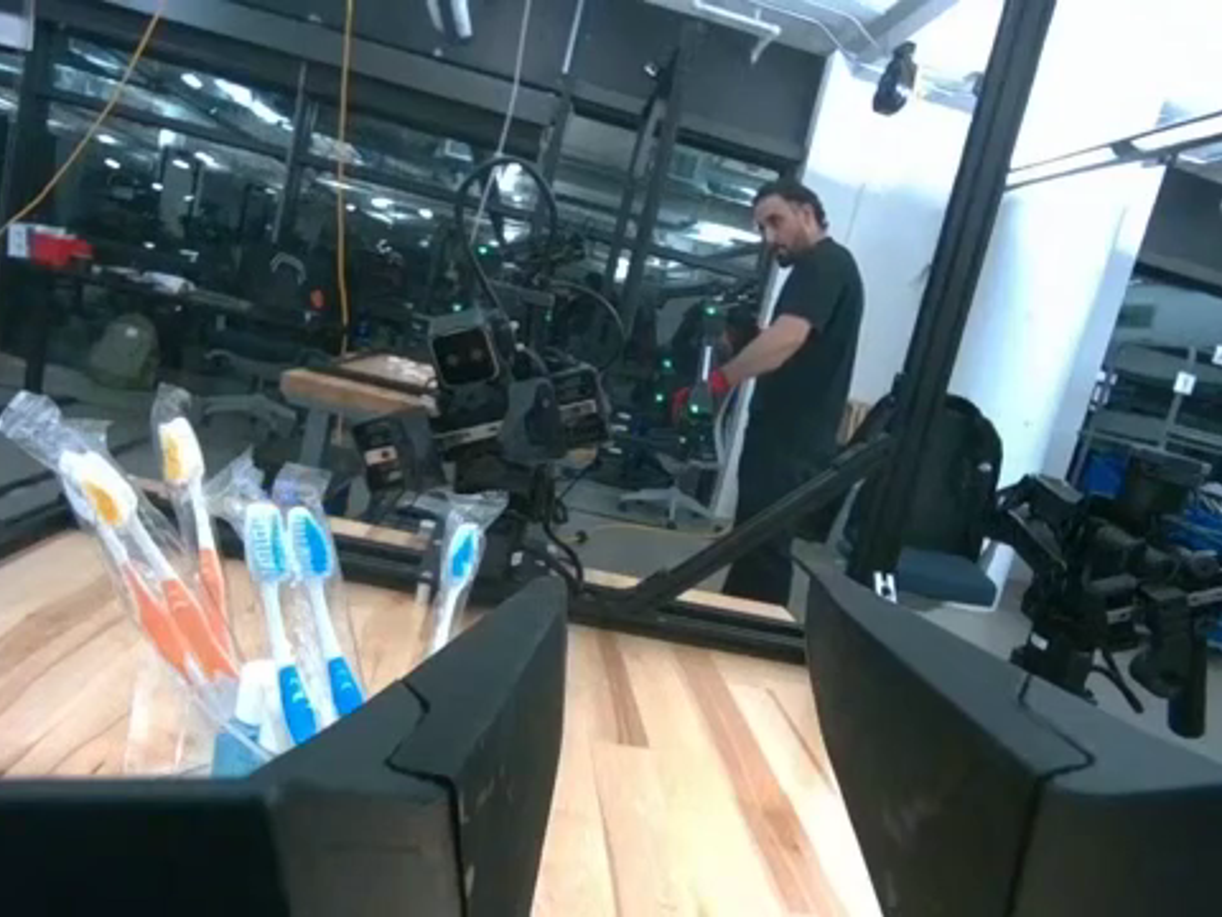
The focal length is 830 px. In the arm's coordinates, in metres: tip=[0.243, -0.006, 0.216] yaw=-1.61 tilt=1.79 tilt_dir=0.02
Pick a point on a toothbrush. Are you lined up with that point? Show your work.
Toothbrush: at (314, 559)
Spot straight below the gripper: below the image
Offset right in the image ~ -0.119 m
Offset up in the image ~ 0.213 m
Image right, in the arm's axes = (cos(yaw), sin(yaw)) = (cos(-1.61), sin(-1.61)) = (-0.039, -0.999)
Image up, in the arm's axes = (-sin(yaw), cos(yaw)) = (0.999, -0.039)
Move = offset right * image right + offset up * image up = -0.119 * (-0.039, -0.999) + 0.213 * (0.999, -0.039) = (0.217, 0.111) m
Target = tip + move = (0.243, -0.006) + (0.217, 0.111) = (0.460, 0.105) m
Length of the move = sqrt(0.217**2 + 0.111**2) = 0.244 m
Lined up (within 0.02 m)? 0.244 >= 0.02, so no
